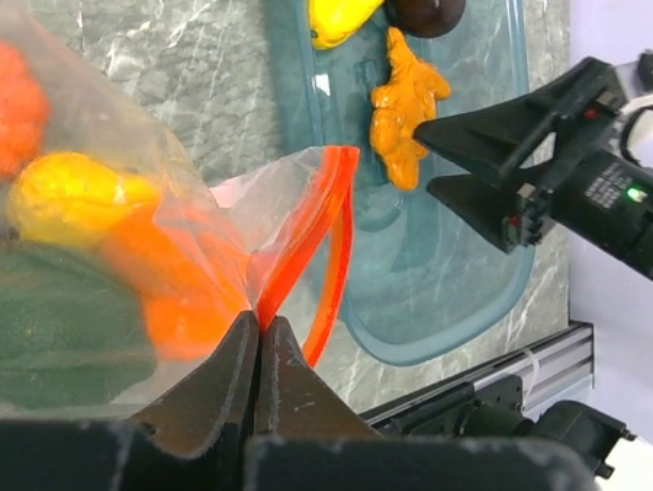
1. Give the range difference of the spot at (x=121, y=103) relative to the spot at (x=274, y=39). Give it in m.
-0.079 m
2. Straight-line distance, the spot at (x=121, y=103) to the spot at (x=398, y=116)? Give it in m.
0.224 m
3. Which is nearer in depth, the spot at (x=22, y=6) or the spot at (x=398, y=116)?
the spot at (x=22, y=6)
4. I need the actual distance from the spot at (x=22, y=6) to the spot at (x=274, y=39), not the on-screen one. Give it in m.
0.177 m
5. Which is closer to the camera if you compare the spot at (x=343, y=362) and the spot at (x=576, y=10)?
the spot at (x=343, y=362)
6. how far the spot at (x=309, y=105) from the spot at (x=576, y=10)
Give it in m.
0.501 m
